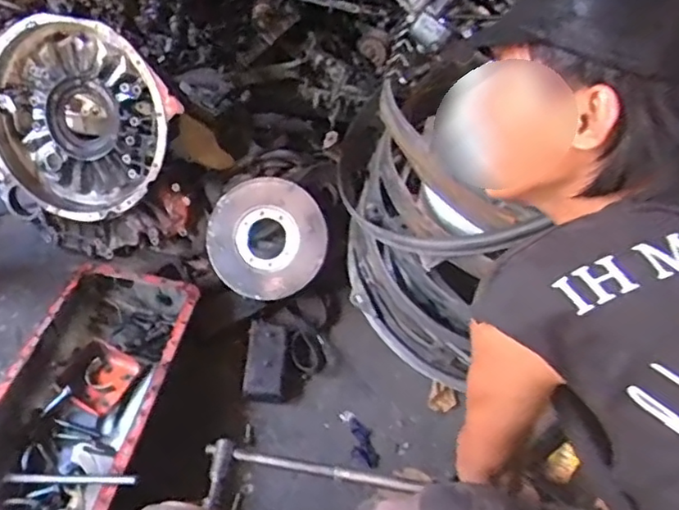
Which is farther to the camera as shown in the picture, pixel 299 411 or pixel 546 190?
pixel 299 411

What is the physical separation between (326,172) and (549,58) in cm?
109.0

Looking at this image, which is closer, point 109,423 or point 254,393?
point 109,423

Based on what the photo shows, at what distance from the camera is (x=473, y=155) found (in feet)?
3.65

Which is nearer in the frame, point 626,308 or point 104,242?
point 626,308

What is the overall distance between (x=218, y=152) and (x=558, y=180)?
47.98 inches

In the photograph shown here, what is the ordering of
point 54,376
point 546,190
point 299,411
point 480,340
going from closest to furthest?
point 480,340 → point 546,190 → point 54,376 → point 299,411

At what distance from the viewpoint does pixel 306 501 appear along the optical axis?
4.593 feet

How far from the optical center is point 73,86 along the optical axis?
5.212 ft

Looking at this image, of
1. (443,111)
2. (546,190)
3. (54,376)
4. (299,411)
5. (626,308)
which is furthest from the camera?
(299,411)

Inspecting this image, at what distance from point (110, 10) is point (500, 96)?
161.5 centimetres

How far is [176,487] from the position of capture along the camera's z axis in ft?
4.89

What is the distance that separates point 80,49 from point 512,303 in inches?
56.12

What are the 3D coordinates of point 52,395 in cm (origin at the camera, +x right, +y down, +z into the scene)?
(-70.1, 34.6, 136.2)

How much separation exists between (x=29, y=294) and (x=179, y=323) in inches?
19.16

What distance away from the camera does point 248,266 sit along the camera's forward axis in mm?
1690

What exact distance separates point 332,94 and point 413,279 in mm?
778

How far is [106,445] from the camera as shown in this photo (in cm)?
136.6

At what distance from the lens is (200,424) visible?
152.4cm

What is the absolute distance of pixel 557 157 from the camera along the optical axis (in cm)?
63.9

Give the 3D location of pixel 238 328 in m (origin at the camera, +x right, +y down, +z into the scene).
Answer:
(-0.283, 0.204, 1.639)

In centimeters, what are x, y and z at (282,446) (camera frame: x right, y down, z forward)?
(-15.1, 49.0, 152.2)

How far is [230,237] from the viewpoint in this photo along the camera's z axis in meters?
1.69
